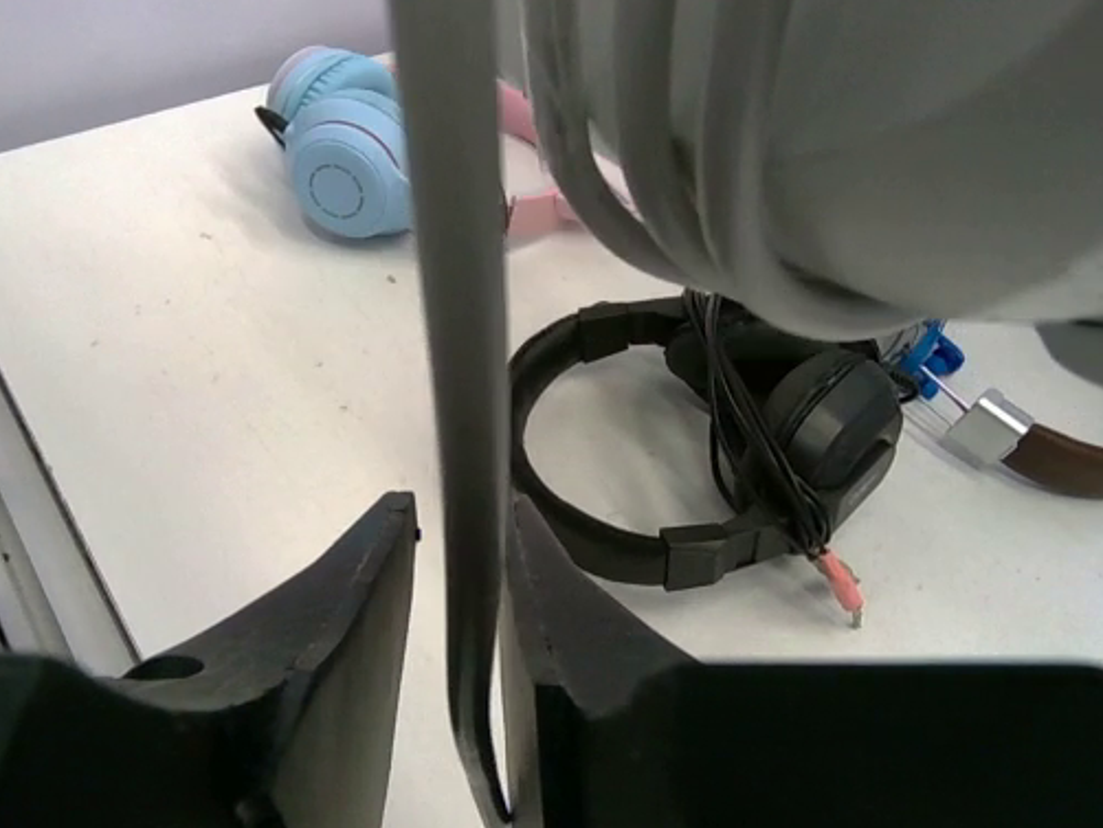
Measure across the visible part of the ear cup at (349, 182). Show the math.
Real span ≈ 8.1 cm
Edges: (338, 93), (357, 238)
Span in pixels = √((357 − 338)² + (238 − 93)²) = 146 px
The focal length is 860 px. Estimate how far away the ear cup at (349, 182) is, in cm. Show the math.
Distance from the camera = focal length × real span ÷ span in pixels = 860 × 8.1 ÷ 146 = 47.7 cm
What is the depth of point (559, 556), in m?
0.113
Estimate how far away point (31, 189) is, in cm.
54.0
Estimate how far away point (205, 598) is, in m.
0.357
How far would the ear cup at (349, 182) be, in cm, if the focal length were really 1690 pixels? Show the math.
Distance from the camera = focal length × real span ÷ span in pixels = 1690 × 8.1 ÷ 146 = 93.8 cm
